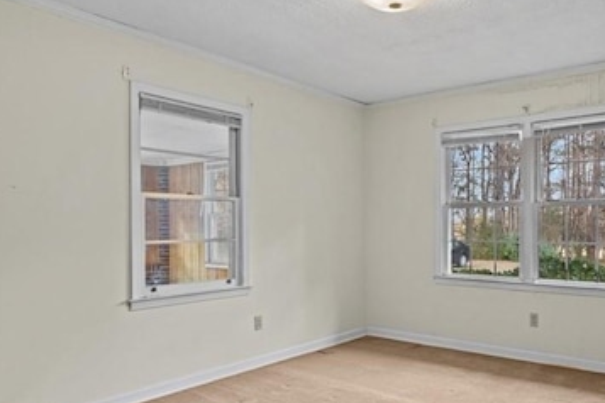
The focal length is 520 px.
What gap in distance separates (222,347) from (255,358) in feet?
1.17

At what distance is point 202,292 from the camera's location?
420cm

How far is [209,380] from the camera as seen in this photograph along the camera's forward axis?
4186 millimetres

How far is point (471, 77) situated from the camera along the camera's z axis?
453 cm

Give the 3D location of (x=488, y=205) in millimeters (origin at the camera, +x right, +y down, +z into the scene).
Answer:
(1804, 39, 4741)

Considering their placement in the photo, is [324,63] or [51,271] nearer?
[51,271]

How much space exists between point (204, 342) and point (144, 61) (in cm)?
213

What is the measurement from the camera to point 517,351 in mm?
4361

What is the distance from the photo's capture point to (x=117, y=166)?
12.4 ft

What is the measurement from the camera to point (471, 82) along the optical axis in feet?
15.4

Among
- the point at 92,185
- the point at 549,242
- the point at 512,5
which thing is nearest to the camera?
the point at 512,5

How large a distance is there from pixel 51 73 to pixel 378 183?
3157mm

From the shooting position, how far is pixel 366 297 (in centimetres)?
562

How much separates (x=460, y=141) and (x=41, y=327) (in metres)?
3.73

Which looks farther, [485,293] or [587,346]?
[485,293]

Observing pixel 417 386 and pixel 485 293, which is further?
pixel 485 293

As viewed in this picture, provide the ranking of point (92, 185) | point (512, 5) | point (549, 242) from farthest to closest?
point (549, 242)
point (92, 185)
point (512, 5)

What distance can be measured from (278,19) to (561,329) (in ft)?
11.0

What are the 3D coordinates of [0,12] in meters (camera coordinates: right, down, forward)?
(-1.66, -1.07, 3.33)

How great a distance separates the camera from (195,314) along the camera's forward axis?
13.6 ft

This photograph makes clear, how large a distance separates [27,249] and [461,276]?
349cm

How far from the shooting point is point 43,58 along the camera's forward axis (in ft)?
11.4

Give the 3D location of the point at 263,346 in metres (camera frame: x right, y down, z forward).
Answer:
(-0.31, 1.28, 4.62)
